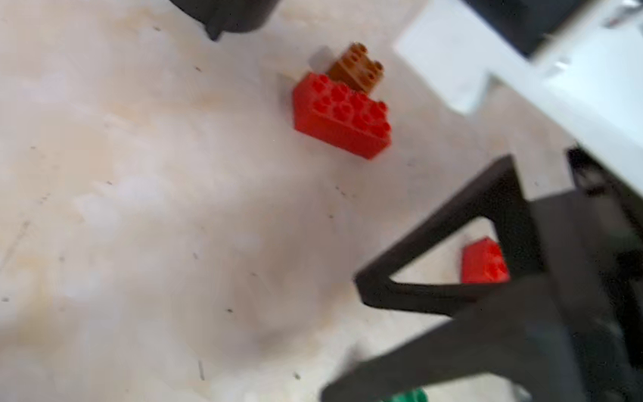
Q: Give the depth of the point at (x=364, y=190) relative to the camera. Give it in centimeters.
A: Around 35.0 centimeters
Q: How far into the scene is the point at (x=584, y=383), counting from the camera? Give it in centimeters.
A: Around 13.7 centimeters
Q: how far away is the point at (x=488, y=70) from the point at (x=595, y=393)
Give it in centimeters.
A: Around 7.8 centimeters
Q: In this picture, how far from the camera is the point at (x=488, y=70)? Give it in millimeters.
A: Around 150 millimeters
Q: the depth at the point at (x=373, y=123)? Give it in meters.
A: Around 0.351 meters
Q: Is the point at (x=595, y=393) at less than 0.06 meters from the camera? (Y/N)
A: N
